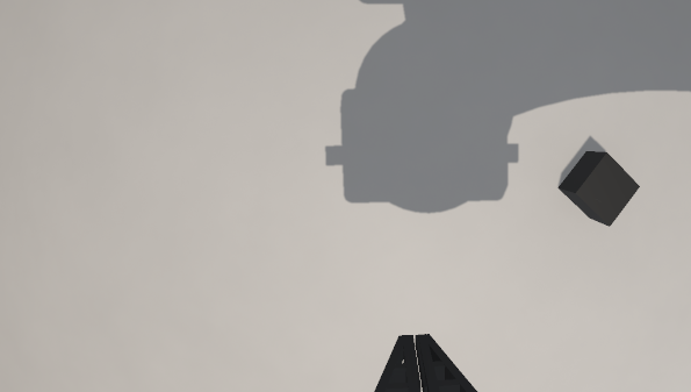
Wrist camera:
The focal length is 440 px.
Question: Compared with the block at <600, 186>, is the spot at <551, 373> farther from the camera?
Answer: Yes.

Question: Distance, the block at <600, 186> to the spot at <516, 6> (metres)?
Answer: 0.119 metres.

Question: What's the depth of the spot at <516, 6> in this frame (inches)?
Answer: 9.3 inches.

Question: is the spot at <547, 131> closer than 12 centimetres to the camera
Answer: No.

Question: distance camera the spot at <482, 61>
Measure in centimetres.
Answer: 24.4 centimetres.

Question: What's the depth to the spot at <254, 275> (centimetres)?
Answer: 27.8 centimetres.

